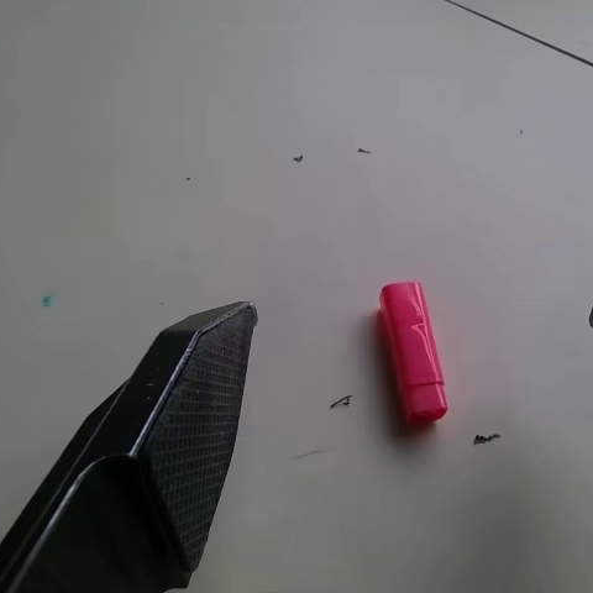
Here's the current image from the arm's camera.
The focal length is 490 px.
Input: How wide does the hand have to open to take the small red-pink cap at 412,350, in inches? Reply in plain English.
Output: A grasp on the small red-pink cap at 412,350 requires a jaw opening of about 0.4 inches.
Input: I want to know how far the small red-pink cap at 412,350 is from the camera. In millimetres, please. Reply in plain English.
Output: The estimated depth of the small red-pink cap at 412,350 from the camera is 107 millimetres.
